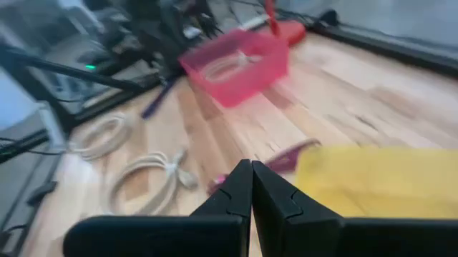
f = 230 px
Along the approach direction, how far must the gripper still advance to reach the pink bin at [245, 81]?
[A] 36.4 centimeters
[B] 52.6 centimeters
A
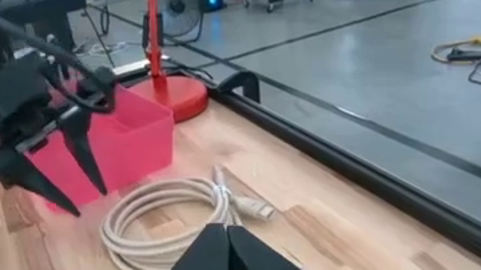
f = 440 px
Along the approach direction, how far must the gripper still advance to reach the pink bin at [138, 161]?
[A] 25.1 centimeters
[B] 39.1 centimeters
B
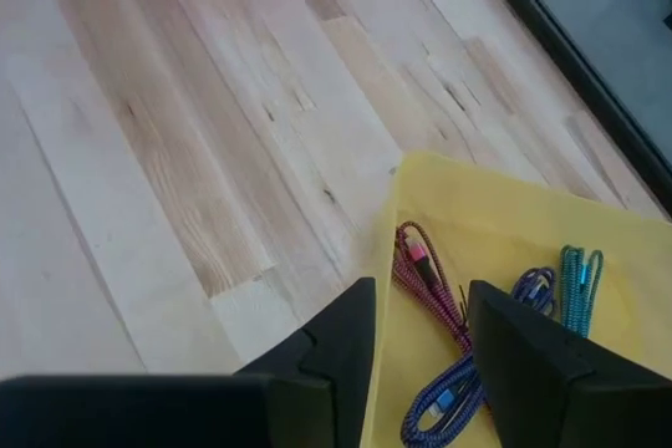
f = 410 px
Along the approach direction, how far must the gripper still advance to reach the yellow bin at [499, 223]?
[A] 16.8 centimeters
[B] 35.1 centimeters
A
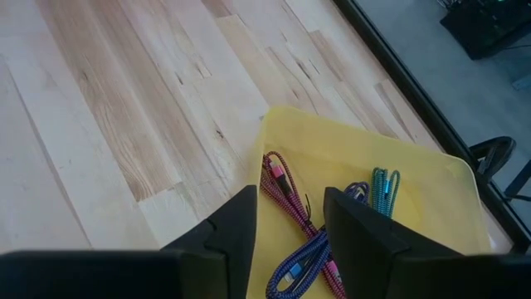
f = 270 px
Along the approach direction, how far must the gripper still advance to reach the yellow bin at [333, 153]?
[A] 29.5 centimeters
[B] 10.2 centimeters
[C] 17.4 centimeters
C
